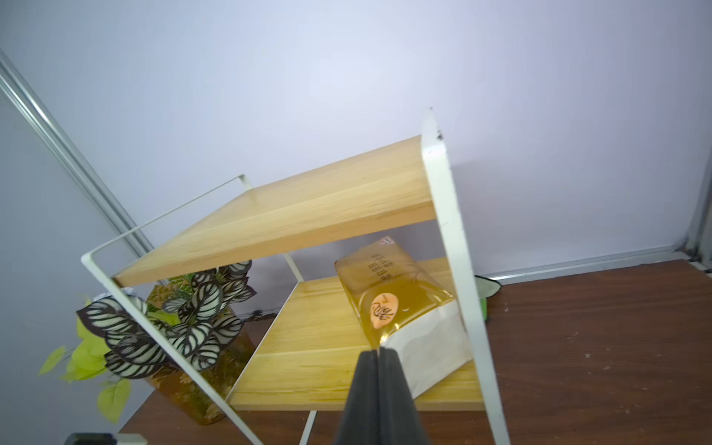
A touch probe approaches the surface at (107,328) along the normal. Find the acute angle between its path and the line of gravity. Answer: 53 degrees
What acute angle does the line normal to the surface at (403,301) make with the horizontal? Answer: 86 degrees
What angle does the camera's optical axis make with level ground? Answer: 21 degrees
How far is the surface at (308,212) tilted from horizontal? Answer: 2 degrees
